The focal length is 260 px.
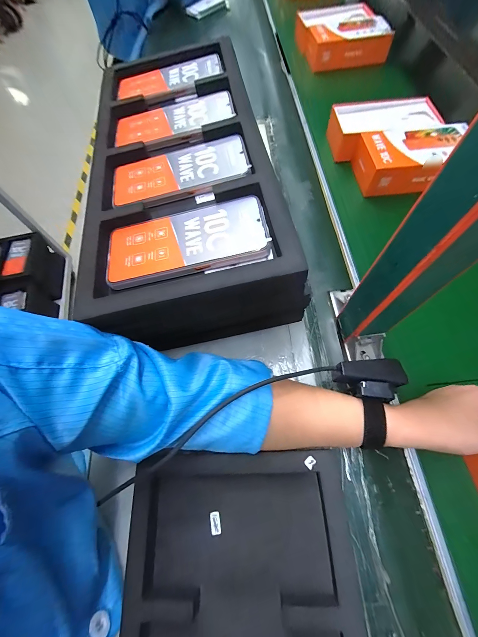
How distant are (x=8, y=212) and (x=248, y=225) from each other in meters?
1.187

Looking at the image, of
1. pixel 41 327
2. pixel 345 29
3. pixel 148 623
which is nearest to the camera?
pixel 41 327

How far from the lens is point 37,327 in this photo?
0.202 meters

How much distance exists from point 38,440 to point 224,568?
0.742ft

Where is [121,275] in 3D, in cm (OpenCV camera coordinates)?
(-12.1, -4.4, 26.4)

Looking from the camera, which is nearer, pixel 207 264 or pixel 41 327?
pixel 41 327

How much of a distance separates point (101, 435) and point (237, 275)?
187 millimetres

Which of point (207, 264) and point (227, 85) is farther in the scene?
point (227, 85)

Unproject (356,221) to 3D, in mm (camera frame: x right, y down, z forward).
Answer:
(236, -194, 513)

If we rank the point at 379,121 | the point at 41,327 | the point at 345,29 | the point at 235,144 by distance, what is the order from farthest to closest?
1. the point at 345,29
2. the point at 379,121
3. the point at 235,144
4. the point at 41,327

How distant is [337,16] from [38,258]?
1378 millimetres

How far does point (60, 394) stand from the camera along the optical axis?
7.80 inches

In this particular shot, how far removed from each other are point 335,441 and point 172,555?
0.693 feet

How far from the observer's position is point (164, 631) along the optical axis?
9.37 inches

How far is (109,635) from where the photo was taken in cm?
23.7

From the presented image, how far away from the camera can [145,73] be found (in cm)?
42.7

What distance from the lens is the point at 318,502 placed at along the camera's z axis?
26.1 centimetres

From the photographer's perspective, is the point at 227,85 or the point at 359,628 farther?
the point at 227,85

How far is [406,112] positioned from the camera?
0.488 metres

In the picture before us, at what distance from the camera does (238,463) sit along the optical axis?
28.1 centimetres

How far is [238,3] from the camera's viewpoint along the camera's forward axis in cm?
88.1

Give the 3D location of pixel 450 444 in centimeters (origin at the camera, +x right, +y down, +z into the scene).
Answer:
(19.7, 11.7, 23.9)

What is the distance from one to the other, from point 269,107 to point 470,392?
664 mm
